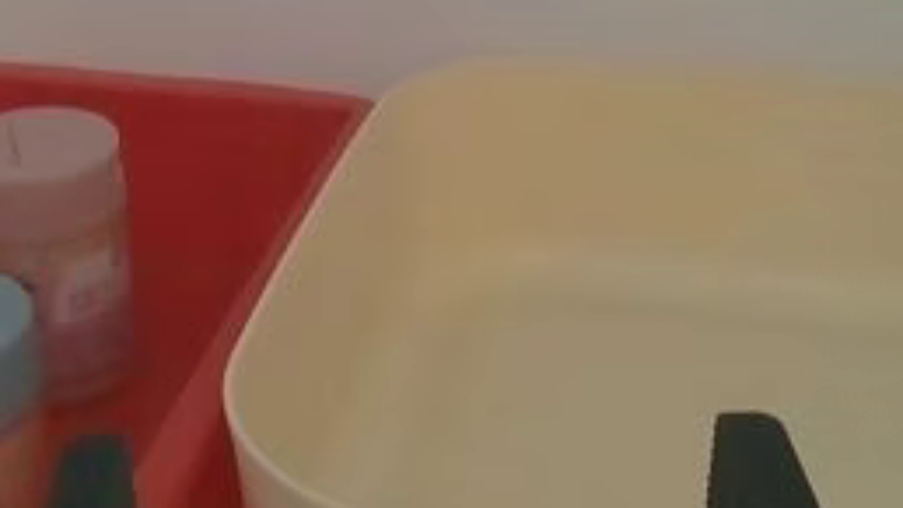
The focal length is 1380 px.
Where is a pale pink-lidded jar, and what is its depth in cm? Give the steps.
Position in the image: (33, 169)
Endpoints: (28, 108), (65, 400)
Apparent size = sqrt((65 - 28)^2 + (400 - 108)^2) = 294 px
Real size: about 8.6 cm
Depth = focal length * real size / apparent size = 1380 * 8.6 / 294 = 40.4 cm
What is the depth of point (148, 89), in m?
0.476
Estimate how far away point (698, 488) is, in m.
0.389
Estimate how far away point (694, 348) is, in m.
0.443
